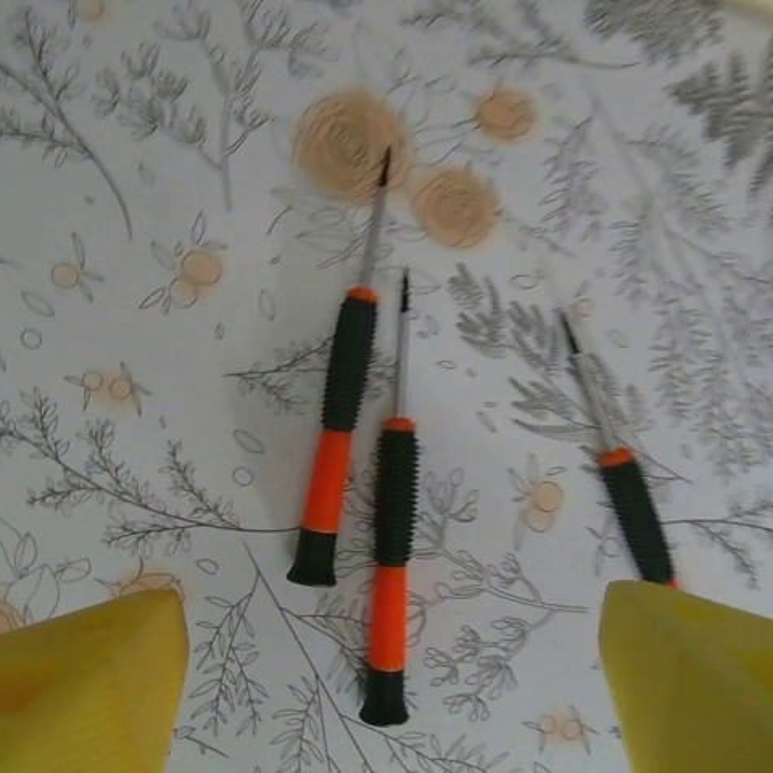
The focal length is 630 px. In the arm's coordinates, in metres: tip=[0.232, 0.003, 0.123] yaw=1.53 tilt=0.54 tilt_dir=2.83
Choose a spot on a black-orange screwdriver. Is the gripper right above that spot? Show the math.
Black-orange screwdriver: at (396, 451)
Where the gripper would land: (339, 520)
Gap right in the picture ≈ 0.019 m
Gap up in the picture ≈ 0.021 m
Picture right, in the arm's axes = (cos(yaw), sin(yaw)) = (cos(1.53), sin(1.53)) = (0.041, 0.999)
Picture up, in the arm's axes = (-sin(yaw), cos(yaw)) = (-0.999, 0.041)
Move = gap right × picture right + gap up × picture up = 0.019 × (0.041, 0.999) + 0.021 × (-0.999, 0.041) = (-0.020, 0.020) m
Target = tip + move = (0.232, 0.003) + (-0.020, 0.020) = (0.212, 0.023) m
Distance to move = √((-0.020)² + 0.020²) = 0.028 m
Lined up (within 0.02 m)? 0.028 ≥ 0.02, so no
